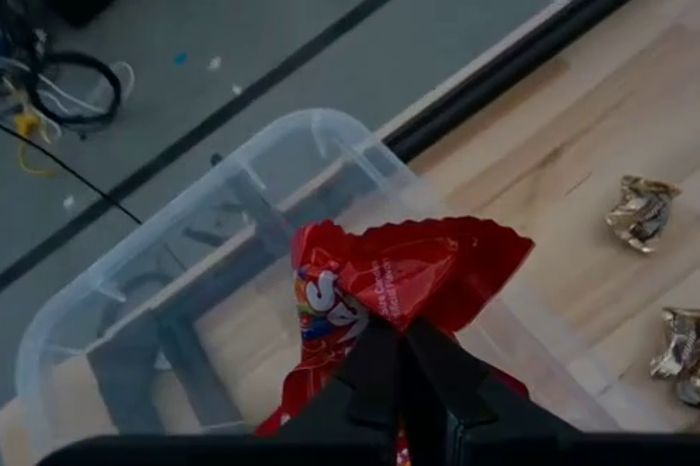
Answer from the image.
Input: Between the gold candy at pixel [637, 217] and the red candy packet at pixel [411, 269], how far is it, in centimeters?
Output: 24.1 cm
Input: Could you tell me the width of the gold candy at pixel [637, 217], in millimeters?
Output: 28 mm
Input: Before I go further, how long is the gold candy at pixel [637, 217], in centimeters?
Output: 4.2 cm
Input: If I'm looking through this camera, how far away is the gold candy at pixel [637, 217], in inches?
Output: 11.0 in
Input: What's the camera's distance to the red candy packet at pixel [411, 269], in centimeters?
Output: 10.5 cm
